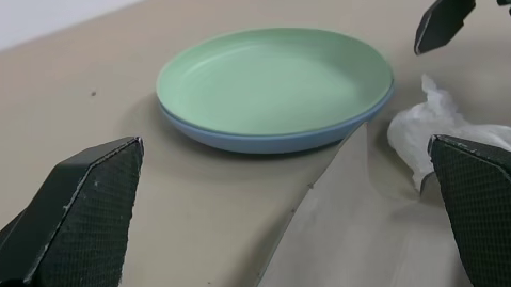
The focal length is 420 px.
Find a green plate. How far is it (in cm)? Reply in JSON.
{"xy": [272, 77], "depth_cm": 37.7}
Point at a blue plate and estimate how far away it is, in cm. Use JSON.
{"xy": [260, 140], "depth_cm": 26.3}
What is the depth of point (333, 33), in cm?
38.2
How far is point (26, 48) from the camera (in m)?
0.561
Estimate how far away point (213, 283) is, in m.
0.191
